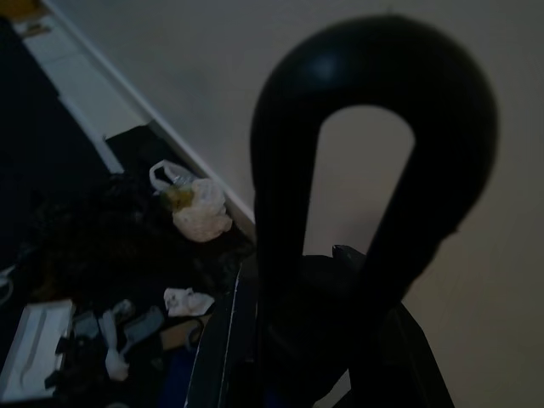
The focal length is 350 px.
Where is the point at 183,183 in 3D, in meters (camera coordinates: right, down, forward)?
(-0.189, -0.038, 0.752)

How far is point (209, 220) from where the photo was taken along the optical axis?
75.0cm

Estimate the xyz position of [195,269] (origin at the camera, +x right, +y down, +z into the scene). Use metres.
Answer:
(-0.158, 0.146, 0.735)

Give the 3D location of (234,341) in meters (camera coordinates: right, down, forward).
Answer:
(-0.007, 0.028, 0.067)

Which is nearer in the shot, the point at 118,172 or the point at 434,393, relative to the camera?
the point at 434,393

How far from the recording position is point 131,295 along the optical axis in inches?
27.79

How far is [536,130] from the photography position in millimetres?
250

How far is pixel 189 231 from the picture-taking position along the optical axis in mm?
745

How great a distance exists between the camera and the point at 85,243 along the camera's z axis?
0.70 m

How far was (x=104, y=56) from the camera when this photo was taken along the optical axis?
1073 millimetres

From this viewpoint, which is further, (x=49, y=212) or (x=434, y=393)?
(x=49, y=212)

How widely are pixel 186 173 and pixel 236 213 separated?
0.15 meters

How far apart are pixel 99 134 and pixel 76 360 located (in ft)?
2.08

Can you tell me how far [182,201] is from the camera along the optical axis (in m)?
0.73

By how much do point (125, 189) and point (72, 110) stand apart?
20.34 inches

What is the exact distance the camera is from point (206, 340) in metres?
0.07

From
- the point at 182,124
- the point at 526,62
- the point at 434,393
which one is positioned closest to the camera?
the point at 434,393

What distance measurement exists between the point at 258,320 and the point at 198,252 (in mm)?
713

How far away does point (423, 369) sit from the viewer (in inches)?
2.59

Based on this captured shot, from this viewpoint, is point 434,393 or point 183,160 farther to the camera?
point 183,160

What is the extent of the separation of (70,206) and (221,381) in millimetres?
795

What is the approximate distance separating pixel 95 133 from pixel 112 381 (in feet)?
2.26

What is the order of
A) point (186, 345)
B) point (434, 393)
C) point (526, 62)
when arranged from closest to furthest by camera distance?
point (434, 393) → point (526, 62) → point (186, 345)
